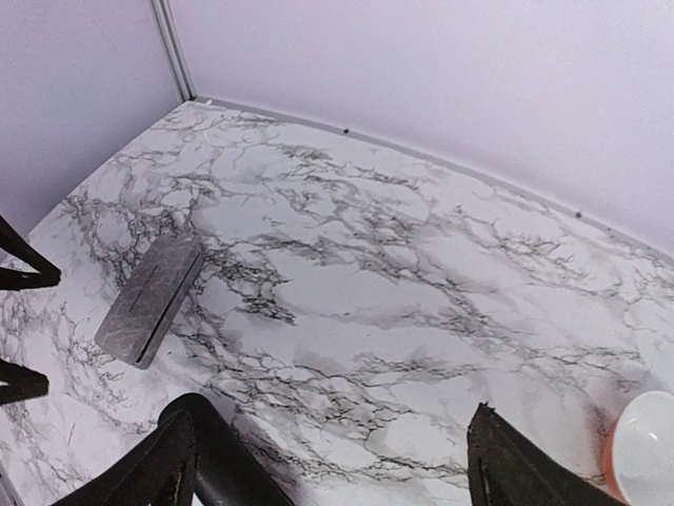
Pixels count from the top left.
Operator: As seen in the photo, which lies farther from the camera: the spot at (397, 189) or the spot at (121, 69)?
Robot: spot at (121, 69)
Operator: Estimate the distance between the camera and the spot at (363, 300). [cm] Leave out the unit.
Robot: 38.8
Operator: Next: depth of the spot at (175, 28) minus depth of the spot at (373, 274). [cm] Leave out the unit.
Robot: 25.4
